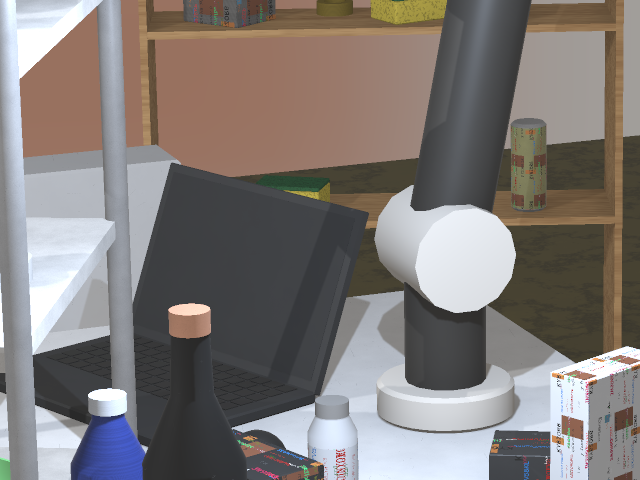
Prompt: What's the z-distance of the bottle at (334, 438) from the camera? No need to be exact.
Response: 2.5 m

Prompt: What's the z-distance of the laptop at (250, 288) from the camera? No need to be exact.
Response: 2.9 m

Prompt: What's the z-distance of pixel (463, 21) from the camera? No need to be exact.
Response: 2.6 m

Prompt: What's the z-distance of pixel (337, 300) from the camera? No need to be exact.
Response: 2.8 m

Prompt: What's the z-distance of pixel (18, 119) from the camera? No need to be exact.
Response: 2.1 m

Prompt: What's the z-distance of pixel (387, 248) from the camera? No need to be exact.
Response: 2.7 m

